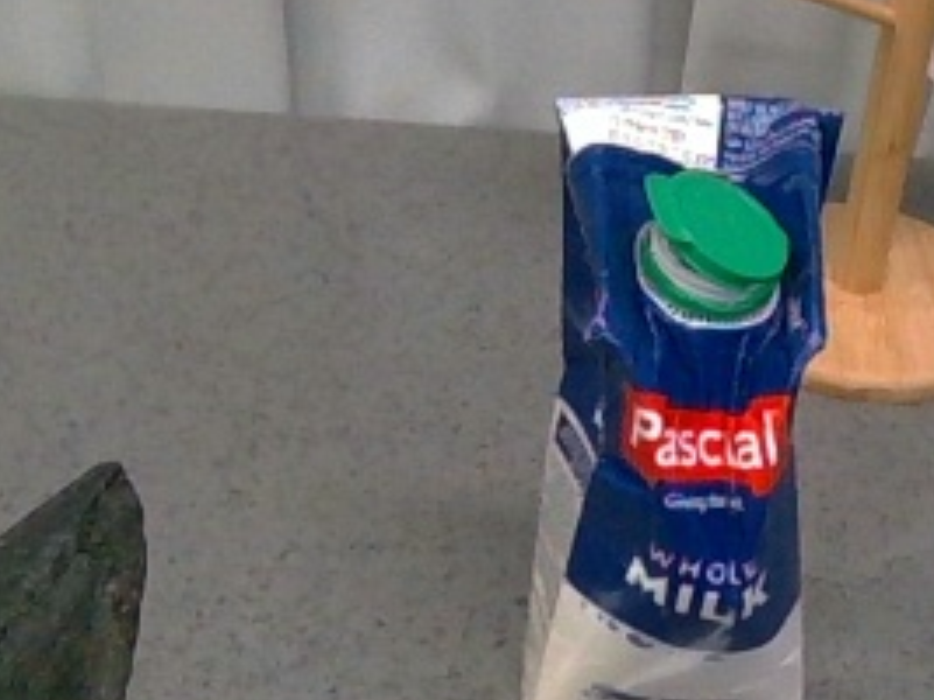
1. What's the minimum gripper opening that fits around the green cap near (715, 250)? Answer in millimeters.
30 millimeters.
